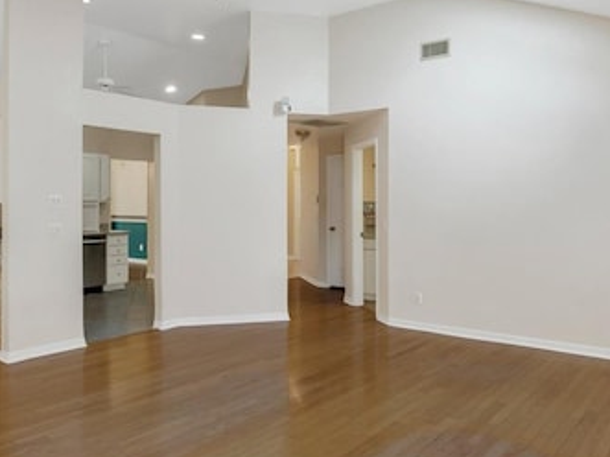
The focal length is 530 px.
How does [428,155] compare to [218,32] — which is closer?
[428,155]

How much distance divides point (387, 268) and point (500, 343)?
4.80 feet

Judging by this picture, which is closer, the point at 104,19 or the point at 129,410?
the point at 129,410

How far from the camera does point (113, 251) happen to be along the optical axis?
8.84 metres

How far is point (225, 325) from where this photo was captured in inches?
245

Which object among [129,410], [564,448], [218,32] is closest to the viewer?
[564,448]

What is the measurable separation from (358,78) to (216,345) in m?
3.39

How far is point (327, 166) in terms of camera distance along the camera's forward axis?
8.81 m

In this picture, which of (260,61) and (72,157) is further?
(260,61)

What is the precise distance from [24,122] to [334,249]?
17.2 ft

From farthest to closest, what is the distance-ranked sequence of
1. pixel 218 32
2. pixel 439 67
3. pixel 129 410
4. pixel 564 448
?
pixel 218 32 > pixel 439 67 > pixel 129 410 > pixel 564 448

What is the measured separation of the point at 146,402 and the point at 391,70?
13.8 ft

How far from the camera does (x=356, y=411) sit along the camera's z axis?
3.74m

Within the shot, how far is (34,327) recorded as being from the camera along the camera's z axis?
5.04 meters

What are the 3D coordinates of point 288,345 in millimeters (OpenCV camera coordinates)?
(-159, 1156, 5413)

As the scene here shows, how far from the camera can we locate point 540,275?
16.9ft

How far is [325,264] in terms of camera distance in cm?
899

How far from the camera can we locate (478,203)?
5.44 m

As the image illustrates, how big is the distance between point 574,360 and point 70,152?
5146mm

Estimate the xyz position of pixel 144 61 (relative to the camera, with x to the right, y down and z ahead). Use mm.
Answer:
(-2504, -2637, 8117)

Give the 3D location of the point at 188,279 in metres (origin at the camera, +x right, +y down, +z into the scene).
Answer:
(-1.34, 0.56, 6.20)

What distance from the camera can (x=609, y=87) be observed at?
4.65 metres

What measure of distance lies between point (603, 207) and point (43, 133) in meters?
5.27
